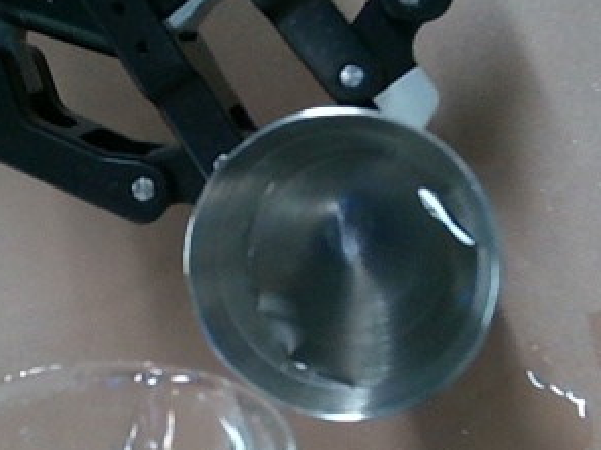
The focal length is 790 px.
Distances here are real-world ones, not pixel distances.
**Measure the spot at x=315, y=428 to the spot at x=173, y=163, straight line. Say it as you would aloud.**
Eleven centimetres.

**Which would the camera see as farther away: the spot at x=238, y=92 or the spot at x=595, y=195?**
The spot at x=238, y=92.

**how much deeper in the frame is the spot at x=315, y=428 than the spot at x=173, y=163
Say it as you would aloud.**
Eight centimetres.

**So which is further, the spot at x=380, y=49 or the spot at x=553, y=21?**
The spot at x=553, y=21.

